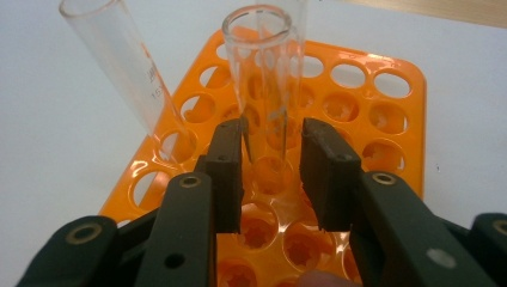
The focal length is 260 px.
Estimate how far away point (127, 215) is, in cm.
10.5
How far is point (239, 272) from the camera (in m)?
0.096
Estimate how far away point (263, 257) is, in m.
0.097
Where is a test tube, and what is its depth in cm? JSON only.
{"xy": [99, 18], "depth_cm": 6.4}
